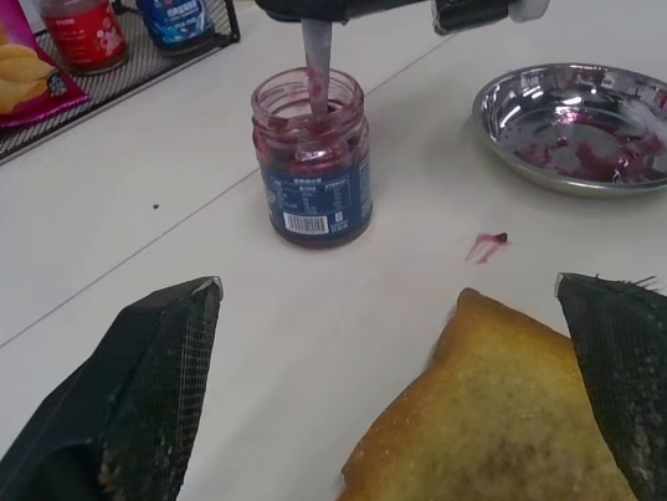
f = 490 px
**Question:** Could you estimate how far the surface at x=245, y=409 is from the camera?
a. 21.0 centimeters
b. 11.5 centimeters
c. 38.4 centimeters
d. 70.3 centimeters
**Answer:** a

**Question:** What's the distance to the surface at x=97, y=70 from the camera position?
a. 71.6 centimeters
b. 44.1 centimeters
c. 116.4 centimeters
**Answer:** b

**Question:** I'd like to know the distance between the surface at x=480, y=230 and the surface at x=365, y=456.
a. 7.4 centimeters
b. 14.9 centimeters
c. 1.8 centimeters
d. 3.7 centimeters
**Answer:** b

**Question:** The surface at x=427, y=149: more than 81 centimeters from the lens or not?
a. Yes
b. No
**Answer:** b

